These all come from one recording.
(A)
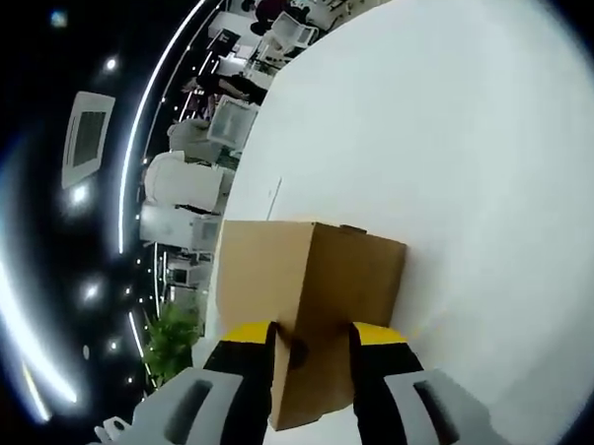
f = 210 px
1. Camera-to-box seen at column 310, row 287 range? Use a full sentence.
The box seen at column 310, row 287 sits 4.0 inches from the camera.
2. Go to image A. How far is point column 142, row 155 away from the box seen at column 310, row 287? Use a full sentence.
A straight line from point column 142, row 155 to the box seen at column 310, row 287 would be 220.8 inches long.
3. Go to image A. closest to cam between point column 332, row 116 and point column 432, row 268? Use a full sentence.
Looking at point column 332, row 116 and point column 432, row 268, the camera sits closer to point column 432, row 268.
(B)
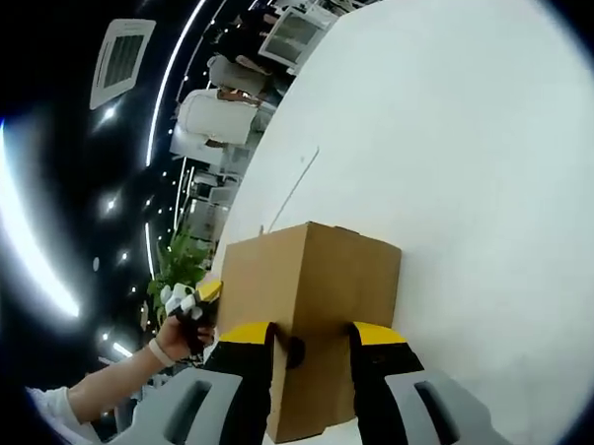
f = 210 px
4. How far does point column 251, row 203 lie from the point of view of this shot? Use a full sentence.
Point column 251, row 203 has a depth from the camera of 27.3 inches.
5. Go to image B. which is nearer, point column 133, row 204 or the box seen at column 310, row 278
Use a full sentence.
Of the box seen at column 310, row 278 and point column 133, row 204, the one nearer the lens is the box seen at column 310, row 278.
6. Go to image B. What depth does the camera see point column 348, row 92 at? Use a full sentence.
Relative to the camera, point column 348, row 92 sits at a depth of 11.8 inches.
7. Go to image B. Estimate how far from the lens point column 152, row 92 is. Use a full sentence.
The z-distance from the camera to point column 152, row 92 is 119.1 inches.
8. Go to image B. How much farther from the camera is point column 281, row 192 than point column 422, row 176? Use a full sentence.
From the viewpoint, point column 281, row 192 is farther than point column 422, row 176 by approximately 11.9 inches.
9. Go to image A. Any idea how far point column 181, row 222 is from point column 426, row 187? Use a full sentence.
The actual distance between point column 181, row 222 and point column 426, row 187 is close to 234.0 inches.
